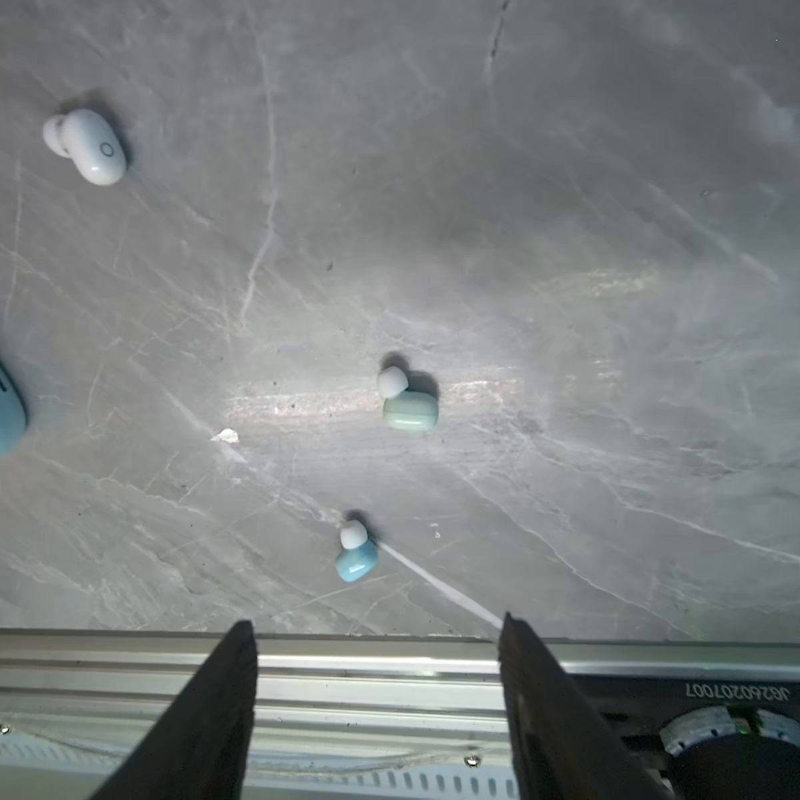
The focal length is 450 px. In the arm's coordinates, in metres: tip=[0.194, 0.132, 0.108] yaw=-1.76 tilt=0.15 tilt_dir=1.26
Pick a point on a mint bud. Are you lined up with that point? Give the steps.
Mint bud: pixel (409, 405)
Going straight down, the gripper lands at: (418, 430)
Gap right in the image ≈ -0.005 m
Gap up in the image ≈ 0.008 m
Image right, in the arm's axes = (cos(yaw), sin(yaw)) = (cos(-1.76), sin(-1.76)) = (-0.188, -0.982)
Image up, in the arm's axes = (-sin(yaw), cos(yaw)) = (0.982, -0.188)
Move = gap right × image right + gap up × image up = -0.005 × (-0.188, -0.982) + 0.008 × (0.982, -0.188) = (0.009, 0.003) m
Goal = tip + move = (0.194, 0.132) + (0.009, 0.003) = (0.203, 0.135) m
Length of the move = √(0.009² + 0.003²) = 0.009 m
Lined up (within 0.02 m)? 0.009 < 0.02, so yes
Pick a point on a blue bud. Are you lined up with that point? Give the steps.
Blue bud: pixel (355, 557)
Going straight down, the gripper lands at: (418, 430)
Gap right in the image ≈ -0.027 m
Gap up in the image ≈ -0.067 m
Image right, in the arm's axes = (cos(yaw), sin(yaw)) = (cos(-1.76), sin(-1.76)) = (-0.188, -0.982)
Image up, in the arm's axes = (-sin(yaw), cos(yaw)) = (0.982, -0.188)
Move = gap right × image right + gap up × image up = -0.027 × (-0.188, -0.982) + (-0.067) × (0.982, -0.188) = (-0.061, 0.039) m
Goal = tip + move = (0.194, 0.132) + (-0.061, 0.039) = (0.133, 0.171) m
Length of the move = √((-0.061)² + 0.039²) = 0.072 m
Lined up (within 0.02 m)? 0.072 ≥ 0.02, so no
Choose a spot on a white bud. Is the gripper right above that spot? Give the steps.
White bud: pixel (90, 149)
Going straight down, the gripper lands at: (418, 430)
Gap right in the image ≈ -0.111 m
Gap up in the image ≈ 0.089 m
Image right, in the arm's axes = (cos(yaw), sin(yaw)) = (cos(-1.76), sin(-1.76)) = (-0.188, -0.982)
Image up, in the arm's axes = (-sin(yaw), cos(yaw)) = (0.982, -0.188)
Move = gap right × image right + gap up × image up = -0.111 × (-0.188, -0.982) + 0.089 × (0.982, -0.188) = (0.108, 0.092) m
Goal = tip + move = (0.194, 0.132) + (0.108, 0.092) = (0.302, 0.224) m
Length of the move = √(0.108² + 0.092²) = 0.142 m
Lined up (within 0.02 m)? 0.142 ≥ 0.02, so no
